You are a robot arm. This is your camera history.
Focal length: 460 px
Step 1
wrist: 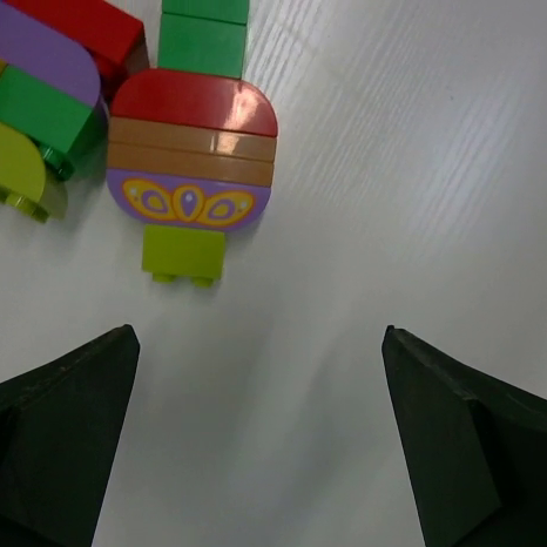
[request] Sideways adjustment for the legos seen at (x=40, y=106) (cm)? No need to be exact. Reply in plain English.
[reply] Just about 8 cm to the left.
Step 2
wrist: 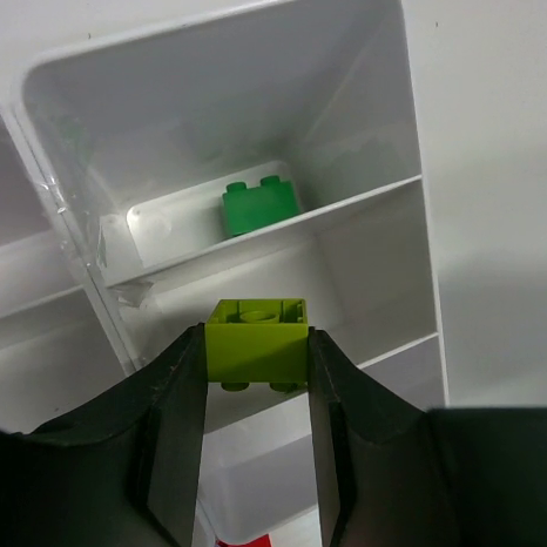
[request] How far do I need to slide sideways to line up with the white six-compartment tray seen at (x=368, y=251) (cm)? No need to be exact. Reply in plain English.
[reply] Roughly 4 cm to the right for the white six-compartment tray seen at (x=368, y=251).
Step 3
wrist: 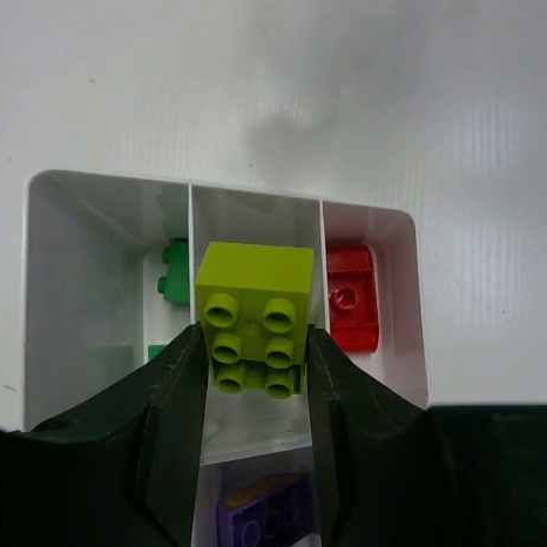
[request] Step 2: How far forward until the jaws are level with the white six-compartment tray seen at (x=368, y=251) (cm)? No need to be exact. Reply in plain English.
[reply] About 5 cm along the axis.
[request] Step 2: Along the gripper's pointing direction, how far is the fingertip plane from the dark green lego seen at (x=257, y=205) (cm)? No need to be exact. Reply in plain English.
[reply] 8 cm ahead.
